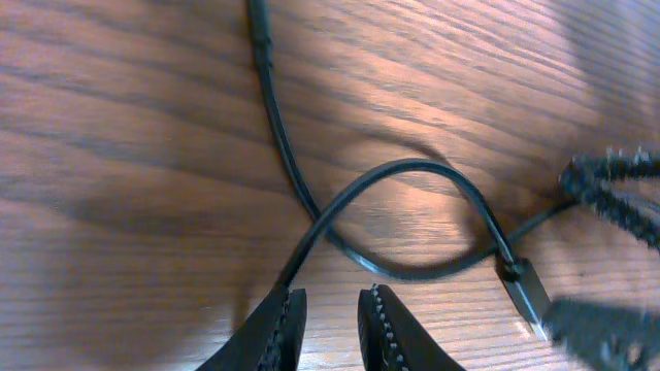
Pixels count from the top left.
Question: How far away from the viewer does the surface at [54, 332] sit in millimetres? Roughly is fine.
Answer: 90

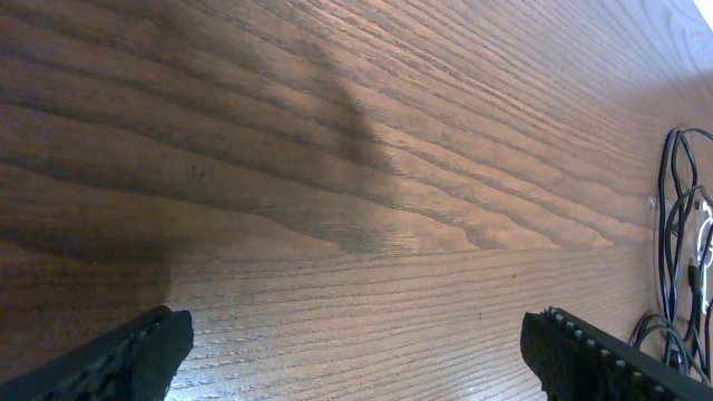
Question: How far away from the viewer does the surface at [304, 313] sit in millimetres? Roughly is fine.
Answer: 135

